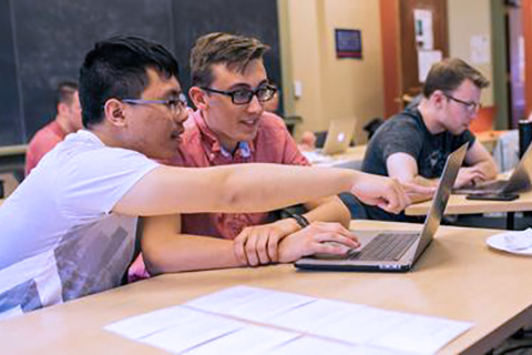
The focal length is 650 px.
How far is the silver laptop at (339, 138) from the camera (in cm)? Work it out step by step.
Opposite edges: (344, 117), (334, 154)
Real size ~ 27.6 cm
Size in pixels = sqrt((344 - 334)**2 + (154 - 117)**2) = 38 px
Distance from the camera = focal length * real size / size in pixels = 650 * 27.6 / 38 = 472.1 cm
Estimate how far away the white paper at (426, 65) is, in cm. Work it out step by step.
Opposite edges: (423, 49), (423, 82)
Real size ~ 34.5 cm
Size in pixels = 82 - 49 = 33 px
Distance from the camera = focal length * real size / size in pixels = 650 * 34.5 / 33 = 679.5 cm
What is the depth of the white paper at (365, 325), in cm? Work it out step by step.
Opposite edges: (312, 333), (406, 315)
Real size ~ 15.0 cm
Size in pixels = sqrt((406 - 312)**2 + (333 - 315)**2) = 96 px
Distance from the camera = focal length * real size / size in pixels = 650 * 15.0 / 96 = 101.6 cm
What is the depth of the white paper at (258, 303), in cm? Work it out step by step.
Opposite edges: (186, 304), (315, 298)
Real size ~ 23.5 cm
Size in pixels = sqrt((315 - 186)**2 + (304 - 298)**2) = 129 px
Distance from the camera = focal length * real size / size in pixels = 650 * 23.5 / 129 = 118.4 cm
